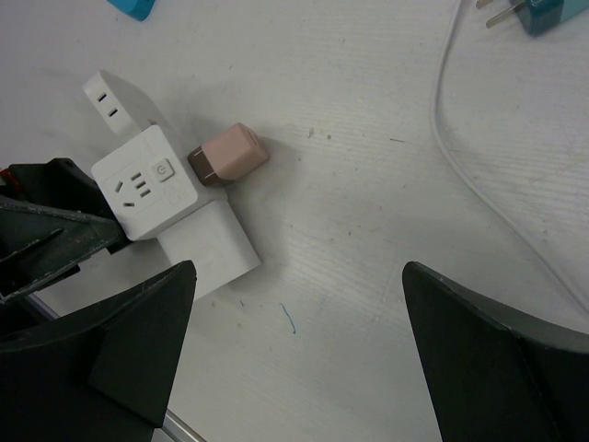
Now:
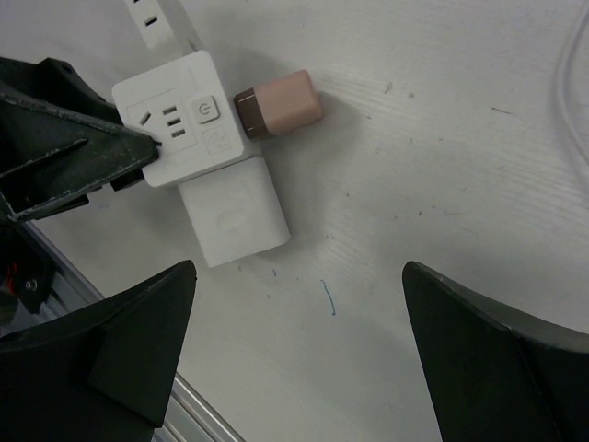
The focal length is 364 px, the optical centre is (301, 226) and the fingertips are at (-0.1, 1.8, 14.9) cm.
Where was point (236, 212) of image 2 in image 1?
[206, 249]
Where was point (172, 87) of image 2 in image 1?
[135, 158]
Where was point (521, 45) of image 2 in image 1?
[403, 88]
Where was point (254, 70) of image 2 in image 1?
[204, 131]
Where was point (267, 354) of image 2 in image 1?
[244, 379]
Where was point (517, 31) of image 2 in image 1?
[398, 77]
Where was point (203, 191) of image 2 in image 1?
[177, 236]
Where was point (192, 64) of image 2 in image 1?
[148, 137]
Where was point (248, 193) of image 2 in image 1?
[213, 232]
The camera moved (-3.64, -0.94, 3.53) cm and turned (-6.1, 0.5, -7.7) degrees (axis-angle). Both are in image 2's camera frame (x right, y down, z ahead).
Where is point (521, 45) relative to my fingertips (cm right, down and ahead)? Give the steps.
In image 1: (403, 88)
Lens distortion: small
With the camera's turn undone = (403, 88) rotated by (6.1, -0.5, 7.7) degrees = (425, 58)
Parallax in x = 425 − 521 = -96 px
Pixels from centre = 425 − 301 = 124 px
Depth = (focal length × move right − pixels from centre × move ahead) ÷ parallax = (364 × (-3.64) − 124 × 3.53) ÷ (-96) = (-1324.96 − 437.72) ÷ (-96) = -1762.68 ÷ (-96) = 18.4 cm
Right of the camera ≈ 11.3 cm
Down from the camera ≈ -9.4 cm
Offset = (right, down, depth) − fingertips = (11.3, -9.4, 18.4) − (-0.1, 1.8, 14.9) = (11.4, -11.2, 3.5) cm
Would the fingertips close on that exact spot? no
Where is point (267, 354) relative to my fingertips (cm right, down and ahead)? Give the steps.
In image 1: (244, 379)
Lens distortion: small
With the camera's turn undone = (244, 379) rotated by (6.1, -0.5, 7.7) degrees = (226, 327)
Parallax in x = 226 − 267 = -41 px
Pixels from centre = 226 − 301 = -75 px
Depth = (focal length × move right − pixels from centre × move ahead) ÷ parallax = (364 × (-3.64) − (-75) × 3.53) ÷ (-41) = (-1324.96 − (-264.75)) ÷ (-41) = -1060.21 ÷ (-41) = 25.9 cm
Right of the camera = (x − centre x) × depth ÷ focal length = (267 − 301) × 25.9 ÷ 364 = -2.4 cm
Down from the camera = (y − centre y) × depth ÷ focal length = (354 − 226) × 25.9 ÷ 364 = 9.1 cm
Offset = (right, down, depth) − fingertips = (-2.4, 9.1, 25.9) − (-0.1, 1.8, 14.9) = (-2.3, 7.3, 11.0) cm
Would the fingertips close on that exact spot? no
